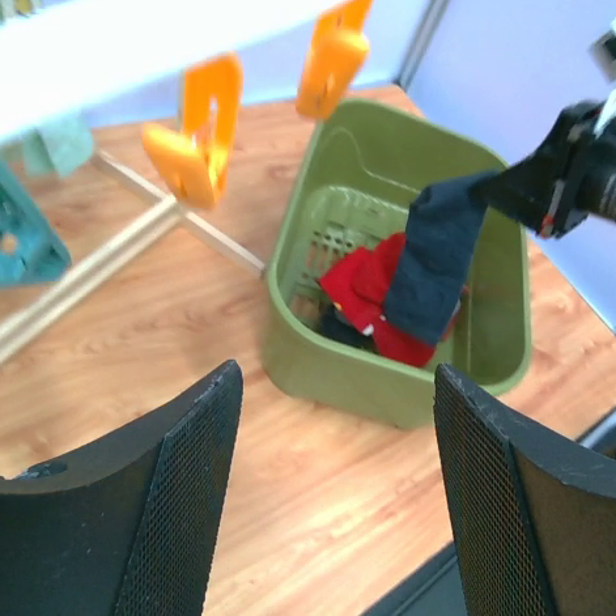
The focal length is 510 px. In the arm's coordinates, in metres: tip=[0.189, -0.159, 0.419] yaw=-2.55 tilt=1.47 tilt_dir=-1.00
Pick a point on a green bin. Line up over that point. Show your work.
Green bin: at (345, 368)
Where the gripper would land: (216, 567)
Offset right in the picture ≈ 0.086 m
Offset up in the picture ≈ 0.154 m
Picture right, in the arm's axes = (cos(yaw), sin(yaw)) = (cos(-2.55), sin(-2.55)) = (-0.830, -0.558)
Picture up, in the arm's axes = (-sin(yaw), cos(yaw)) = (0.558, -0.830)
Move = offset right × picture right + offset up × picture up = 0.086 × (-0.830, -0.558) + 0.154 × (0.558, -0.830) = (0.015, -0.176) m
New position = tip + move = (0.189, -0.159) + (0.015, -0.176) = (0.204, -0.335) m
Distance to move = √(0.015² + (-0.176)²) = 0.177 m
Already lined up (within 0.02 m)? 0.177 ≥ 0.02, so no
